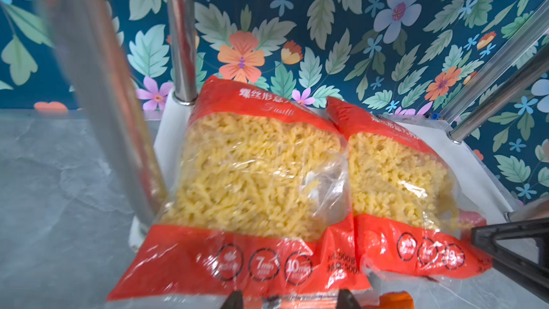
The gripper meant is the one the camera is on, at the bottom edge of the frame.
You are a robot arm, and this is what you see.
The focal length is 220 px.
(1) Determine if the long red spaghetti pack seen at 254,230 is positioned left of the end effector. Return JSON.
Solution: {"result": true}
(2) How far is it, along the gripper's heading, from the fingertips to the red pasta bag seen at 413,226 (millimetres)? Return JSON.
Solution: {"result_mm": 96}
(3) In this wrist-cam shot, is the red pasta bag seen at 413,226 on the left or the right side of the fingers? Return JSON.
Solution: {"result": "right"}
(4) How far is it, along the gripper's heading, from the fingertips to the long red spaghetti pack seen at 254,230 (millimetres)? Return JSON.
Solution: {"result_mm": 62}
